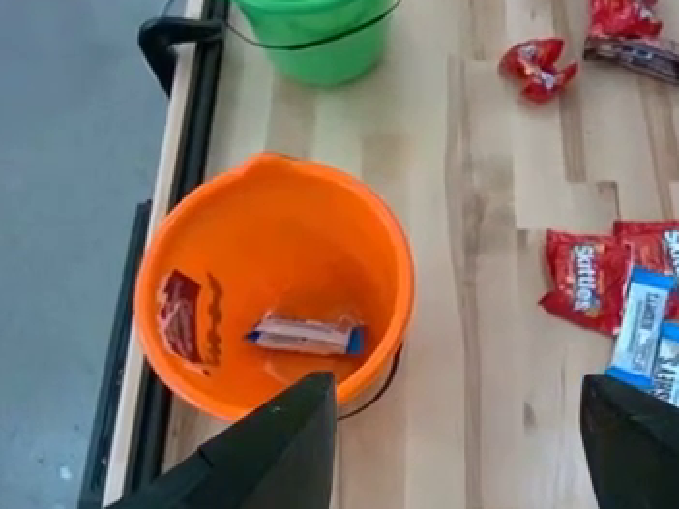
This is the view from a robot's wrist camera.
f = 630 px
Behind the spot at x=414, y=12, at a greater camera distance, sits the spot at x=84, y=285, by 0.91 m.
The spot at x=20, y=184 has a depth from the camera of 1.67 m.
Ranking the spot at x=117, y=8 and the spot at x=89, y=227 by depth, the farther comes out as the spot at x=117, y=8.
The camera sees the spot at x=186, y=312 at a depth of 0.43 m.
The distance between the lens and the spot at x=12, y=180 is 1.68 m.
